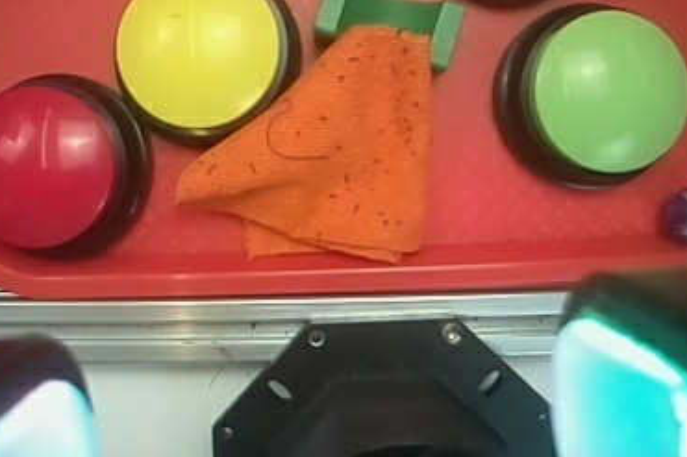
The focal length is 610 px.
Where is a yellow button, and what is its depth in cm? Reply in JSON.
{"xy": [202, 47], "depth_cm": 25.7}
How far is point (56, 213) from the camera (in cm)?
26.3
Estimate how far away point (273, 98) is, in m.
0.267
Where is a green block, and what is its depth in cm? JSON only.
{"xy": [387, 10], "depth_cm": 27.4}
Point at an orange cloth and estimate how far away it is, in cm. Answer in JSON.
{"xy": [332, 152], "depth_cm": 26.6}
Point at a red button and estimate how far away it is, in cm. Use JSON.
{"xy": [41, 167], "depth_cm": 26.0}
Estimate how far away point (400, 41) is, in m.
0.262
